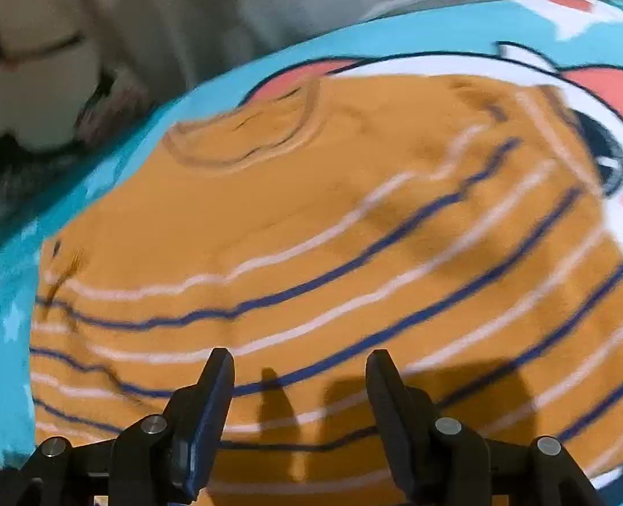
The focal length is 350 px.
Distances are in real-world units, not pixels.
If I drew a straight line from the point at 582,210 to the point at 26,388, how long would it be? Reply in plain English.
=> Measured point to point, the point at 582,210 and the point at 26,388 are 44.8 cm apart.
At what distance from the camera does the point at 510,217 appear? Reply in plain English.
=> The estimated depth of the point at 510,217 from the camera is 14.0 cm.
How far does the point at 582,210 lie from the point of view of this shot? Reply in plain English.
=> The depth of the point at 582,210 is 13.0 cm.
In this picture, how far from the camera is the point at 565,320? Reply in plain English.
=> The point at 565,320 has a depth from the camera of 12.1 cm.
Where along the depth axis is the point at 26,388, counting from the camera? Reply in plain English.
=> Looking through the camera, the point at 26,388 is about 24.1 cm away.
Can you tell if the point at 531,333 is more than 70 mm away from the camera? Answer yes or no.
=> yes
